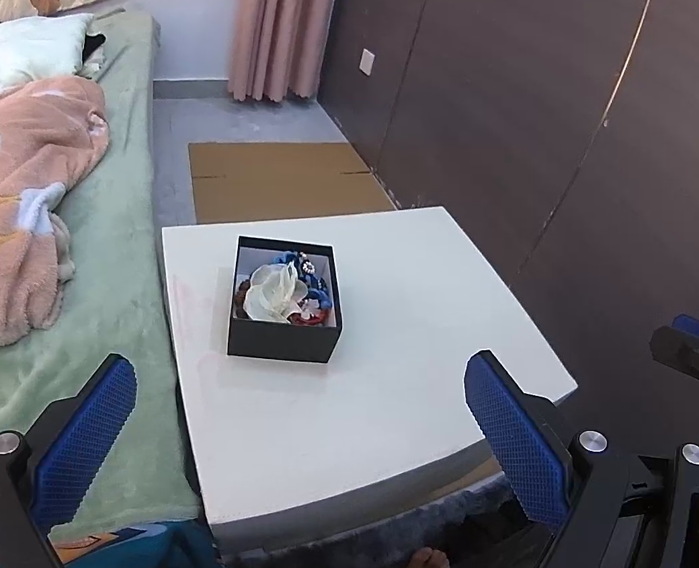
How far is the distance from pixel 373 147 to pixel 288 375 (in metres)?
1.300

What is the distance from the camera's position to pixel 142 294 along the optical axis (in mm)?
420

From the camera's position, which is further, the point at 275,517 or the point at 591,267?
the point at 591,267

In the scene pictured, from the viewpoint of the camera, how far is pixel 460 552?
2.171 feet

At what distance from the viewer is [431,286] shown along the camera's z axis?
0.540m

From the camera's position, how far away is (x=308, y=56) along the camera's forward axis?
1679mm

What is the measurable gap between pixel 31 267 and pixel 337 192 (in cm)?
116.8

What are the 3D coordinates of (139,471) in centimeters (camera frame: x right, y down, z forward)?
(-17.1, 16.5, 29.2)

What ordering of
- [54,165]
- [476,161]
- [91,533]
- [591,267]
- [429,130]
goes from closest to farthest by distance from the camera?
1. [91,533]
2. [54,165]
3. [591,267]
4. [476,161]
5. [429,130]

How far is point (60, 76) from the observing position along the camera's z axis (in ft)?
2.035

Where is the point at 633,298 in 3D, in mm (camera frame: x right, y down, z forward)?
(573, 44, 689)

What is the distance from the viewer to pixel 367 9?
4.562ft

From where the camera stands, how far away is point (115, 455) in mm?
294

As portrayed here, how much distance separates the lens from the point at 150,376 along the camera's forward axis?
35.8cm

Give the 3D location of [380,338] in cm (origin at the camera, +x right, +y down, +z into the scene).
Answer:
(3.5, 6.1, 46.3)

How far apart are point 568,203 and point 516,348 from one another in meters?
0.490

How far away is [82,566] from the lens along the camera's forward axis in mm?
219

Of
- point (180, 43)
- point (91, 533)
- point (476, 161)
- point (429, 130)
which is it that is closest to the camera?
point (91, 533)

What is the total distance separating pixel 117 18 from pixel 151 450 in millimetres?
1569

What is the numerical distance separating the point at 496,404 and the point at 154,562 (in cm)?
37.1

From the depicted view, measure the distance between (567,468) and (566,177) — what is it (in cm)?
89.6

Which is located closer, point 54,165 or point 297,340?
point 297,340
